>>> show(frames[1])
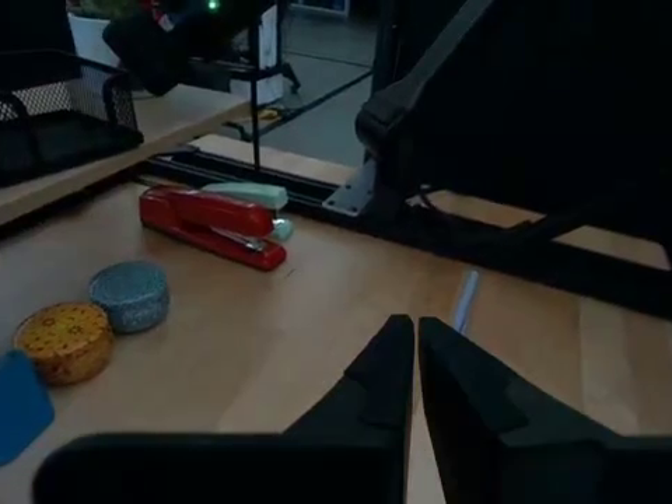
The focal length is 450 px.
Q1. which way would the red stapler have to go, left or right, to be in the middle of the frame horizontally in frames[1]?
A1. Right

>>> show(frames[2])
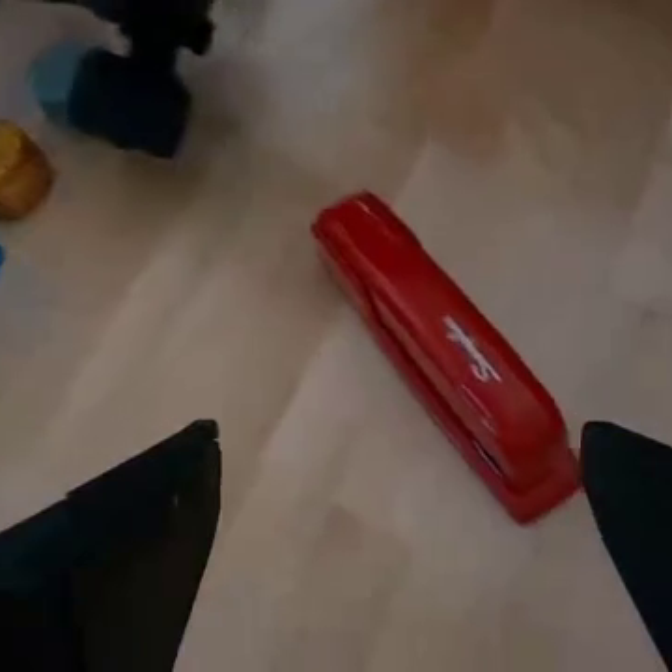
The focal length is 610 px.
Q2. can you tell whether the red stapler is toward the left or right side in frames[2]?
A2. Right

